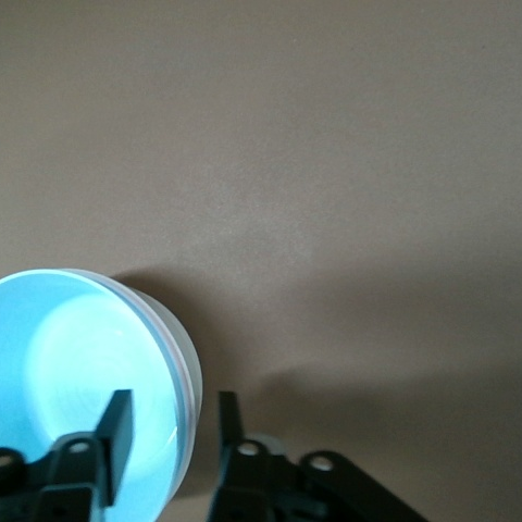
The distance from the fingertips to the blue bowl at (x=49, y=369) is 9.6 cm.
